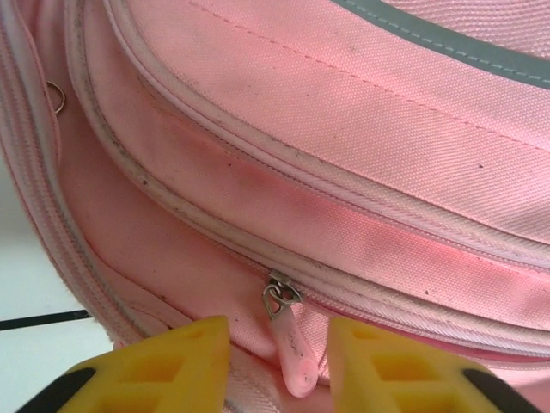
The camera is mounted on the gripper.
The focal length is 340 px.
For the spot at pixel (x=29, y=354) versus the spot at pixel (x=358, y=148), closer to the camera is the spot at pixel (x=358, y=148).
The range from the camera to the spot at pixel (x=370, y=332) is 80 millimeters.
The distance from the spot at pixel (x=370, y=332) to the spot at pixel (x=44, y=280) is 137 millimeters.
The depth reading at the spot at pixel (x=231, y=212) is 115 millimeters.
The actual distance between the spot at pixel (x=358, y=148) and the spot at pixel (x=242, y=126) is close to 37 millimeters.
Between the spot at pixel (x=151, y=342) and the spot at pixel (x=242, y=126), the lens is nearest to the spot at pixel (x=151, y=342).
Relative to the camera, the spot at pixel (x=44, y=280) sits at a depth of 144 millimeters.
